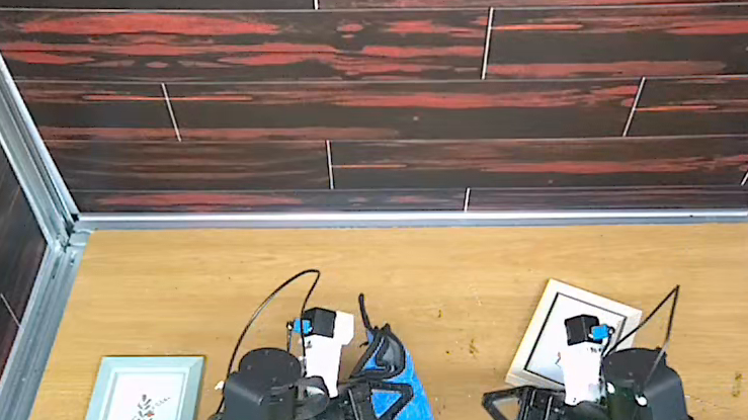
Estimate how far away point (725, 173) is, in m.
1.205
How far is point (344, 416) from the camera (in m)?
0.738
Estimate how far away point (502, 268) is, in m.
1.173
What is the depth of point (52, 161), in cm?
117.9
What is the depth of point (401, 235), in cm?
121.7
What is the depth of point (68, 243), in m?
1.233
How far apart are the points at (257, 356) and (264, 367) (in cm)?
1.5
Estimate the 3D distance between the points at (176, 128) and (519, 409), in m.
0.678
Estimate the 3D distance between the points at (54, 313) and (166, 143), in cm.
31.1
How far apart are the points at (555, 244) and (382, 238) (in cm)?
28.1
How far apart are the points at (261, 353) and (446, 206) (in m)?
0.649
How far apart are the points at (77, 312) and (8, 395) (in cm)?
15.2
